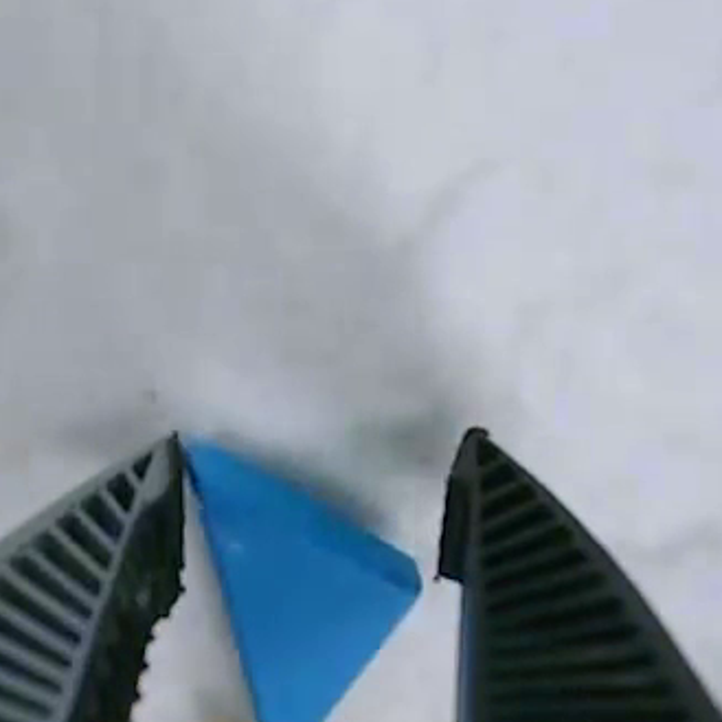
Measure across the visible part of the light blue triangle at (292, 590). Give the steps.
Real size ≈ 2.3 cm
Edge pixels: (226, 609), (410, 558)
Apparent size = √((410 - 226)² + (609 - 558)²) = 191 px
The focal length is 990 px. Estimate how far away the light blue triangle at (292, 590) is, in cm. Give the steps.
Depth = focal length × real size / apparent size = 990 × 2.3 / 191 = 11.9 cm
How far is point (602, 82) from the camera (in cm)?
11.0
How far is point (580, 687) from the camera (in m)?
0.084
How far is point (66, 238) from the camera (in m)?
0.114
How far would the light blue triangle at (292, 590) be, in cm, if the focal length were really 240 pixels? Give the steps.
Depth = focal length × real size / apparent size = 240 × 2.3 / 191 = 2.9 cm
